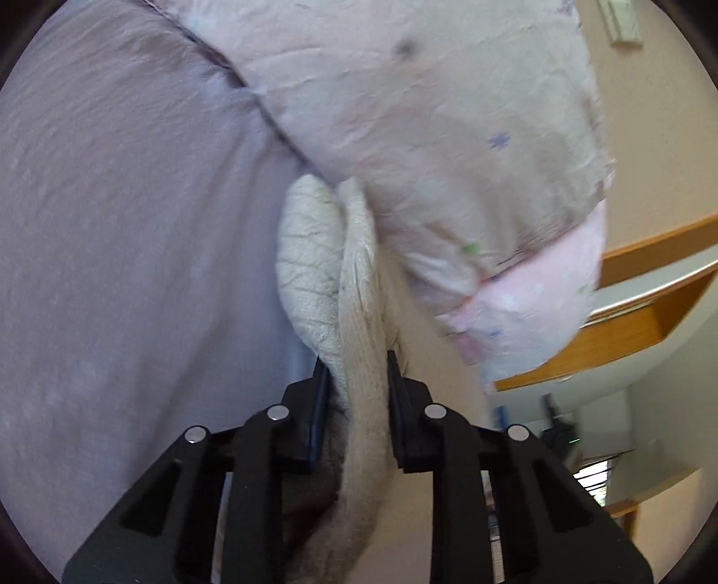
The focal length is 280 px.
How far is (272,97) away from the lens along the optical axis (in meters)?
0.14

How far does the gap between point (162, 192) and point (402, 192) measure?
0.16 meters

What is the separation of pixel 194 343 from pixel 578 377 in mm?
2278

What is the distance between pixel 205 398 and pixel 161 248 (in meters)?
0.06

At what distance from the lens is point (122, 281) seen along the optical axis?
6.3 centimetres

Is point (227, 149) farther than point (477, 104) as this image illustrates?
No

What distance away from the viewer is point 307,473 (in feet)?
0.21

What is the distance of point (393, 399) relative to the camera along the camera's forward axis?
0.09 meters

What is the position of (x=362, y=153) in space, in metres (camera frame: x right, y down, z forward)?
(0.004, -0.093, 0.167)

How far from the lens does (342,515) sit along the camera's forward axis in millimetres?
72

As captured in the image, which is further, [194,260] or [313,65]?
[313,65]

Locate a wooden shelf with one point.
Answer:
(627, 314)

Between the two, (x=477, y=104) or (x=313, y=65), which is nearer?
(x=313, y=65)

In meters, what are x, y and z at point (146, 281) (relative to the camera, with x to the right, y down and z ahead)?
(-0.069, -0.004, 0.071)

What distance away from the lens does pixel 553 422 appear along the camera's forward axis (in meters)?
0.31

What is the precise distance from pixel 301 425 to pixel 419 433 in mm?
35

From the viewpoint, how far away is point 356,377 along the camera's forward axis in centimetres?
9.5

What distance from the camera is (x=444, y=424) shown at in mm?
69
